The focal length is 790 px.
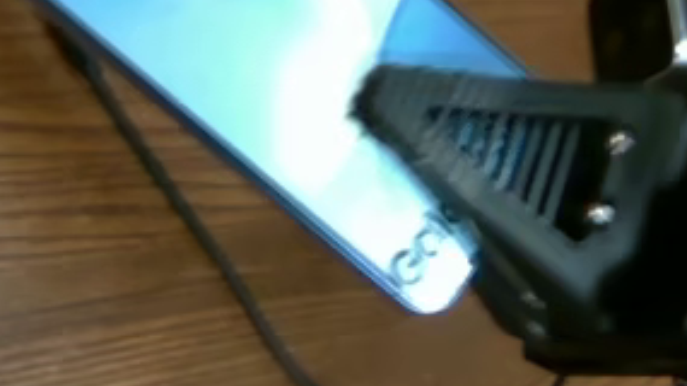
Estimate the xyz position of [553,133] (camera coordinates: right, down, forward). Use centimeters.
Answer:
(5.3, -1.5, 20.3)

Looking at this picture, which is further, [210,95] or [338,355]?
[338,355]

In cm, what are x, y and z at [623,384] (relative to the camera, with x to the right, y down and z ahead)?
(18.2, 12.5, 53.1)

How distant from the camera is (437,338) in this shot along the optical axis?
416mm

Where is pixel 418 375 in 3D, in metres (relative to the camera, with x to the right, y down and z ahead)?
(0.037, 0.092, 0.404)

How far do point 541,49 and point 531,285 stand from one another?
0.328 m

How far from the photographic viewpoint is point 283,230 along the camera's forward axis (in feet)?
1.159

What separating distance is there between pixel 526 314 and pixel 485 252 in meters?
0.024

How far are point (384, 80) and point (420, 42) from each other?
0.019 metres

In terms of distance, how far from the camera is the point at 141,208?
1.006ft

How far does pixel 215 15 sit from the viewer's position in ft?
0.629

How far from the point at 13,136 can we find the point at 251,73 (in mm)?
127

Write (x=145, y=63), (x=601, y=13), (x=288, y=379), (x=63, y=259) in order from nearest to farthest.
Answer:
1. (x=145, y=63)
2. (x=601, y=13)
3. (x=63, y=259)
4. (x=288, y=379)

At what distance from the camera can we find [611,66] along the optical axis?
254 millimetres

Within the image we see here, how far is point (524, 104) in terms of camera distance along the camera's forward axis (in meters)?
0.202

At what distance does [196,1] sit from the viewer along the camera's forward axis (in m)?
0.191

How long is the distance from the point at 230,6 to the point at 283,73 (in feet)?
0.071

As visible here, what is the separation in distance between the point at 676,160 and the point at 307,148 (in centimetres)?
9.1

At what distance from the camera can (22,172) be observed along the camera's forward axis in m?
0.276

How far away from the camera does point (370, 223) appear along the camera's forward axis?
0.639ft

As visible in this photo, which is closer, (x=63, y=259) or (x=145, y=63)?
(x=145, y=63)

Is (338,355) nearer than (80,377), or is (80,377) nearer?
(80,377)

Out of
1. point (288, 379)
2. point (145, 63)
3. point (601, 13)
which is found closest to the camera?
point (145, 63)
